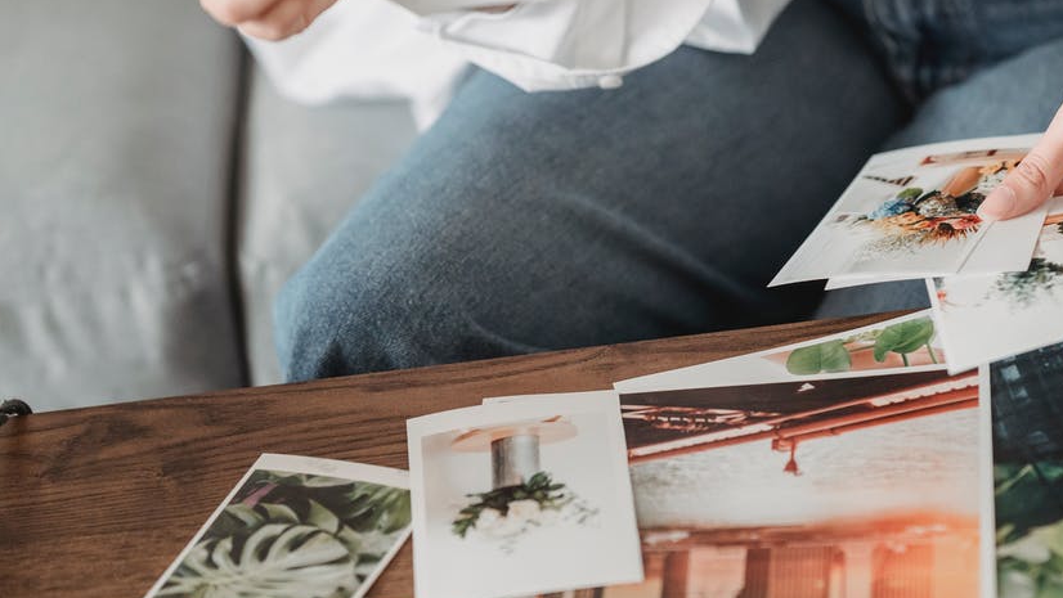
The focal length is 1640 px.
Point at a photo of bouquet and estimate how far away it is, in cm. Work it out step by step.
Location: (919, 219)
Edges: (771, 283), (1034, 144)
Size in pixels = sqrt((1034 - 771)^2 + (283 - 144)^2) = 297 px
True size ≈ 13.4 cm
Distance from the camera = focal length * true size / size in pixels = 1640 * 13.4 / 297 = 74.0 cm
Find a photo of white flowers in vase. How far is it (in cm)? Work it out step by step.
Location: (521, 499)
Edges: (413, 540), (627, 466)
Size in pixels = sqrt((627 - 413)^2 + (540 - 466)^2) = 226 px
True size ≈ 9.0 cm
Distance from the camera = focal length * true size / size in pixels = 1640 * 9.0 / 226 = 65.3 cm
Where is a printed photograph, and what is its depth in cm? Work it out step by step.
Location: (815, 358)
Edges: (614, 386), (938, 342)
Size in pixels = sqrt((938 - 614)^2 + (386 - 342)^2) = 327 px
True size ≈ 13.9 cm
Distance from the camera = focal length * true size / size in pixels = 1640 * 13.9 / 327 = 69.7 cm
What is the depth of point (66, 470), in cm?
70.4
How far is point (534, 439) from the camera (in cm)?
67.7
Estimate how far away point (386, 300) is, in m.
0.84
